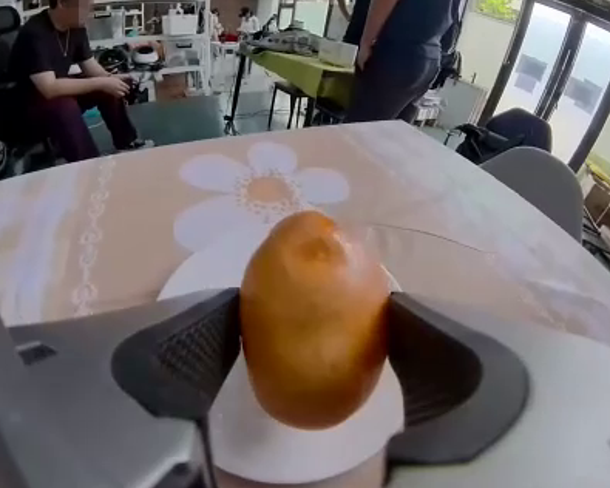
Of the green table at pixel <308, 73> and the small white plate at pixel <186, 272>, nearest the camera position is the small white plate.
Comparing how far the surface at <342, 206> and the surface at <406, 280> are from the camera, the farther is the surface at <342, 206>.
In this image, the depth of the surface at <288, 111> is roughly 235 cm.
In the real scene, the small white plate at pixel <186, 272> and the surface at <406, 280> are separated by 16 cm, point to point.
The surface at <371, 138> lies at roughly 33 cm from the camera.
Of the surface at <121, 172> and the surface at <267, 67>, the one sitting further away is the surface at <267, 67>.
